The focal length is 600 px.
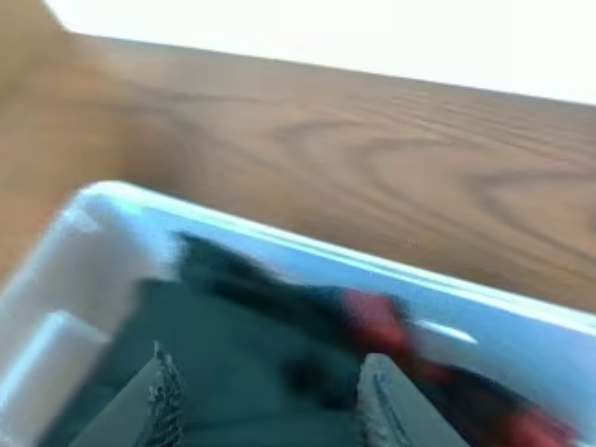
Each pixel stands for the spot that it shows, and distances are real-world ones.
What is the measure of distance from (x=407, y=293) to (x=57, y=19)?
30.94 inches

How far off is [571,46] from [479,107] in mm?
92

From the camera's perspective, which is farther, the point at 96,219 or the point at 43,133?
the point at 43,133

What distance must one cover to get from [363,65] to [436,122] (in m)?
0.113

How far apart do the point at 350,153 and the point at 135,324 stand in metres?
0.238

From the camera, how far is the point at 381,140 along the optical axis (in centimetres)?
53.4

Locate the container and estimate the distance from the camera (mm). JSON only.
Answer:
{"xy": [37, 372], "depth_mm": 411}

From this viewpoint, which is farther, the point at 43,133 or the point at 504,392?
the point at 43,133

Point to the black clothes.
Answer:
(240, 324)

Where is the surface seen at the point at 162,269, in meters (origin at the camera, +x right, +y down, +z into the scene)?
(-0.105, 0.035, 0.459)

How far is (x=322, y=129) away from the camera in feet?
1.865

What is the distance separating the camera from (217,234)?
0.387 m

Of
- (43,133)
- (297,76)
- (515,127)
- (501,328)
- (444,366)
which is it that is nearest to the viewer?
(501,328)

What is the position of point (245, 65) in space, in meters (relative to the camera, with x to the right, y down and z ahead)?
(-0.061, -0.184, 0.680)

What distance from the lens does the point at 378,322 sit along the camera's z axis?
0.336 meters

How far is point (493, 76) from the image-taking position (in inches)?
20.17

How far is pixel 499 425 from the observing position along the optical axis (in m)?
0.314

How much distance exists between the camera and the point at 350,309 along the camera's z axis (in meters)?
0.348

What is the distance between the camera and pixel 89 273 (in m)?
0.432
